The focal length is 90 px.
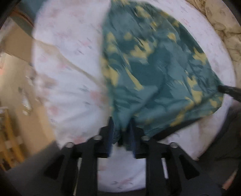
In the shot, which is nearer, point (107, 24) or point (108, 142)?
point (108, 142)

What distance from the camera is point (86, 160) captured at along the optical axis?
0.051m

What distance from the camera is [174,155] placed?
50mm

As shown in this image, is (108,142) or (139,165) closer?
(108,142)

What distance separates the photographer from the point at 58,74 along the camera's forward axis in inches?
6.89

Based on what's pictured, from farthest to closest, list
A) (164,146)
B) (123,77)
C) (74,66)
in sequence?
(74,66) > (123,77) > (164,146)

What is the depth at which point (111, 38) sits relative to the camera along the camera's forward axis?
0.163m

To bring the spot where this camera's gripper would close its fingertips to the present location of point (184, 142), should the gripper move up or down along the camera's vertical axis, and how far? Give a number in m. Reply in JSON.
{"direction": "down", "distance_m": 0.086}

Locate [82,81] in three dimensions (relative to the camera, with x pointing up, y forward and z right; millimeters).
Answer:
(34, 182, -80)

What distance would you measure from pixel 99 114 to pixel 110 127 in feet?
0.310

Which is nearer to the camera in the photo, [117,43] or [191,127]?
[117,43]

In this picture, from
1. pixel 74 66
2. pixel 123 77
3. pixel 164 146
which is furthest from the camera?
pixel 74 66

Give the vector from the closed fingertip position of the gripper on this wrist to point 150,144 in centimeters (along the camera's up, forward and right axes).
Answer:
(-0.2, -6.6, 2.4)

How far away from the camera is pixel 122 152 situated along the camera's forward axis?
177 mm

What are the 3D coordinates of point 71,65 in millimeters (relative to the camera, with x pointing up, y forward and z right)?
(74, 180, -112)

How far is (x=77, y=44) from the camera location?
186 mm

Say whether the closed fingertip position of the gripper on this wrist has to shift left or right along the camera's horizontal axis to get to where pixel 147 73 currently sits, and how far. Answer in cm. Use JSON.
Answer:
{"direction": "right", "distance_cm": 4.7}

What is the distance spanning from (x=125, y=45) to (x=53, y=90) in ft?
0.604

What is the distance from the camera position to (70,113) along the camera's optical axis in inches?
6.80

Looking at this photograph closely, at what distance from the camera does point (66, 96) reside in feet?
0.577

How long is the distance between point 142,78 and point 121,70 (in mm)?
40

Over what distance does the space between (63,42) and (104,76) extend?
157mm

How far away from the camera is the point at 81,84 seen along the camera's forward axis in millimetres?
181

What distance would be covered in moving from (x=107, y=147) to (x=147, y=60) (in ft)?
0.522

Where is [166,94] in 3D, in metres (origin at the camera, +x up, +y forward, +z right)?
(0.006, 0.159, 0.086)

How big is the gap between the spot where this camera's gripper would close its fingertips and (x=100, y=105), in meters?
0.067
